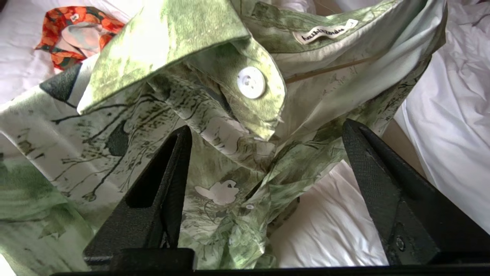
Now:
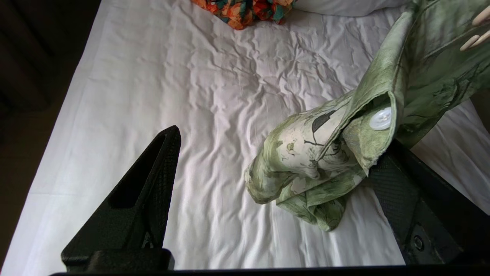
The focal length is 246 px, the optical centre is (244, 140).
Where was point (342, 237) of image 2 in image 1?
out of view
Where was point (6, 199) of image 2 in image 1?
out of view
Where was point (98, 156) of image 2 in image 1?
out of view
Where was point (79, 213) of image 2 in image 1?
out of view
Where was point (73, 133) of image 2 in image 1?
out of view
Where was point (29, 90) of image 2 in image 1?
out of view
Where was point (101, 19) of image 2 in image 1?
out of view
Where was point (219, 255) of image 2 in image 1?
out of view
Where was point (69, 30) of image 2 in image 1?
out of view
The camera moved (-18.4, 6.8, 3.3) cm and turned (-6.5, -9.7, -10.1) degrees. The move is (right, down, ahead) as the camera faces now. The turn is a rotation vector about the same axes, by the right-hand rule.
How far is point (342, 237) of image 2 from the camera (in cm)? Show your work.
Same point in image 1: out of view, so can't triangulate
Estimated depth ≈ 51.8 cm
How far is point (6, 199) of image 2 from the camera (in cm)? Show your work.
Same point in image 1: out of view, so can't triangulate
Estimated depth ≈ 95.9 cm
